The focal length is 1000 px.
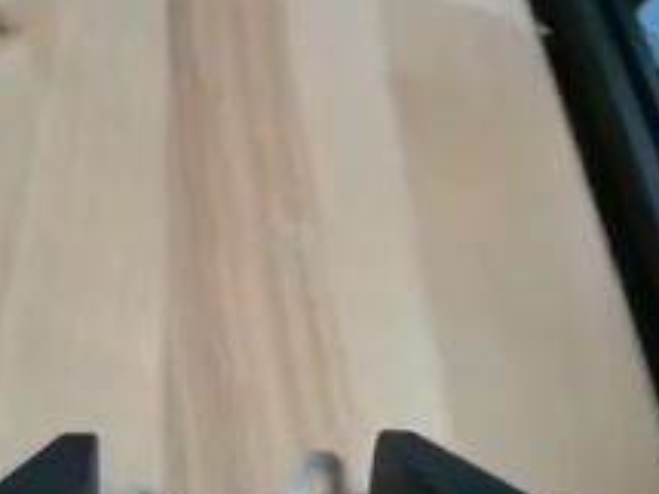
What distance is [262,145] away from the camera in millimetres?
177

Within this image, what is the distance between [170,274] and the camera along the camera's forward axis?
5.82 inches

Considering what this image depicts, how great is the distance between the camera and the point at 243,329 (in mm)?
148

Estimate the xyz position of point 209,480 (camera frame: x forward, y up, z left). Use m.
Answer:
(0.128, -0.030, 0.016)

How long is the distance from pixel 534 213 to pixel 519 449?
59 millimetres

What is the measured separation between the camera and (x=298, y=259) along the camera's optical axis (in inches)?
6.44

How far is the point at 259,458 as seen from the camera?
0.441 feet

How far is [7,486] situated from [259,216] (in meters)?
0.086

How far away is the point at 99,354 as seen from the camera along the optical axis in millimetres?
132

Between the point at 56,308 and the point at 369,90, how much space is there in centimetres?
9.2

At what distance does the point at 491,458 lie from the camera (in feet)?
0.514

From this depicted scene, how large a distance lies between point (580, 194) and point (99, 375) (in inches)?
4.79

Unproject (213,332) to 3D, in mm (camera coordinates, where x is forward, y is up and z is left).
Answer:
(144, -13, 17)

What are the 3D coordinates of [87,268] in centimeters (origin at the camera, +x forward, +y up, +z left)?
(14.0, -0.3, 3.5)

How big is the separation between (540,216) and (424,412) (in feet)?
0.210

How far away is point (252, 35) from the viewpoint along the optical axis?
7.73 inches

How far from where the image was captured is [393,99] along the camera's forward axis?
20.6cm
